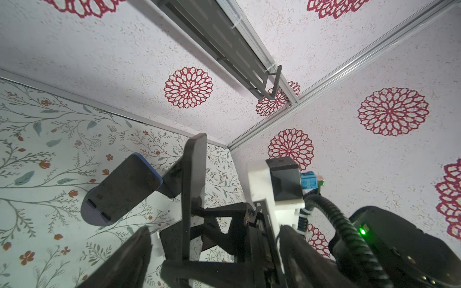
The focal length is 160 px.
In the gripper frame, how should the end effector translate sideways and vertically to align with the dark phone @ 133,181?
Left: 143 mm / down: 97 mm.
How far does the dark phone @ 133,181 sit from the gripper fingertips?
About 240 mm.
